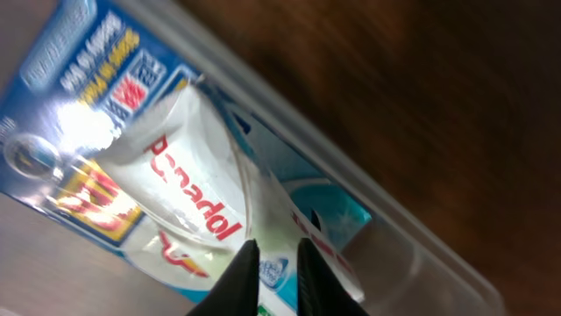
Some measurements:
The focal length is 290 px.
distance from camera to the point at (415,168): 0.181 meters
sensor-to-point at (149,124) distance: 0.107 meters
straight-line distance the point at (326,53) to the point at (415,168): 0.092 meters
